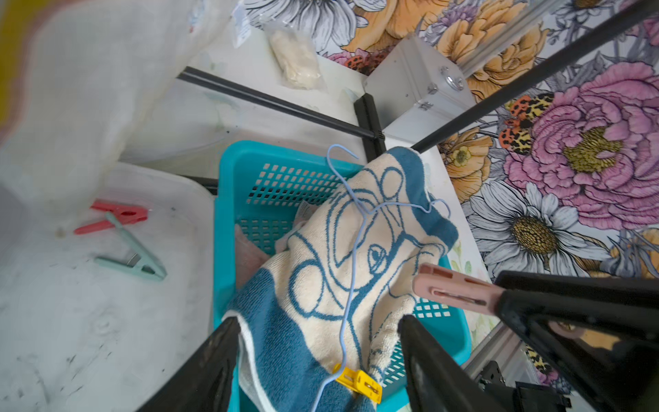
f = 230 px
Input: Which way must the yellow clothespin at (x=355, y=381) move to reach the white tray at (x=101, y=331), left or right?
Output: left
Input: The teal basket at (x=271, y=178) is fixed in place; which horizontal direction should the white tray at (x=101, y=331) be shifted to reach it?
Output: right
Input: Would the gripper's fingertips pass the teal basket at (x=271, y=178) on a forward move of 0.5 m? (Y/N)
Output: Y
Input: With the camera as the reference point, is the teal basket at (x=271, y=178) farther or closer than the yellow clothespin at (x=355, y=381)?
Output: farther
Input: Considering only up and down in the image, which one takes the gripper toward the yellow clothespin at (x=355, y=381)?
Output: down
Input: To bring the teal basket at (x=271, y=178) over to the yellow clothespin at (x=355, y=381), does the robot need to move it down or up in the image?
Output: down
